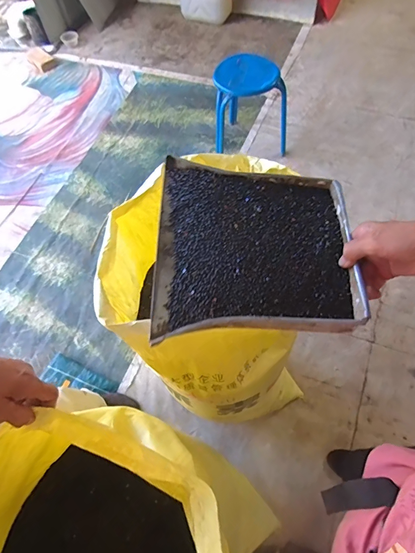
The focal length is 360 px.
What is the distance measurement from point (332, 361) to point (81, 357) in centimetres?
96.6

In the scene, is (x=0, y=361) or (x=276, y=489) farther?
(x=276, y=489)

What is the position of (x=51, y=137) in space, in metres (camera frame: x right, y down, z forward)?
(-0.909, -0.813, 2.124)

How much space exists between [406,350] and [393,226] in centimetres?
120.8

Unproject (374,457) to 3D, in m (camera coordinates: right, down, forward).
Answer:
(0.225, 0.245, 0.492)

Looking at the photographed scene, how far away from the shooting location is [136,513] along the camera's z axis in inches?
24.15

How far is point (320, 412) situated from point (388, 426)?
23.8 cm

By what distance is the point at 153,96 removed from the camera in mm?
2250

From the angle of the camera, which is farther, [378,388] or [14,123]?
[14,123]

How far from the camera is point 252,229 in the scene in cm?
45.5

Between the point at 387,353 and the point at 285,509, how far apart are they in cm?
67.9

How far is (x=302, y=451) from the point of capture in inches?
47.63

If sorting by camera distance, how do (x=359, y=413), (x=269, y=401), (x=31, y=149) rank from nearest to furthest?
(x=269, y=401), (x=359, y=413), (x=31, y=149)

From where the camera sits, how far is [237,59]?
1.656m

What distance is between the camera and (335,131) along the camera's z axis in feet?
6.573

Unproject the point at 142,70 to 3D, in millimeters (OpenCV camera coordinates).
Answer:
(-424, -1356, 2391)

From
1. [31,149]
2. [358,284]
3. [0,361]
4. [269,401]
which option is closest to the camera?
[358,284]

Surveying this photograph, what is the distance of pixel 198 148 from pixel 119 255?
152.4cm

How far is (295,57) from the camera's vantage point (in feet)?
7.701

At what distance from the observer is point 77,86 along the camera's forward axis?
235.3 cm

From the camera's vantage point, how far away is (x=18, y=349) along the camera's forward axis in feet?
4.903

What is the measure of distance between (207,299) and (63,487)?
47.7 centimetres

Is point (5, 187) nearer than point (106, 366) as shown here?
No
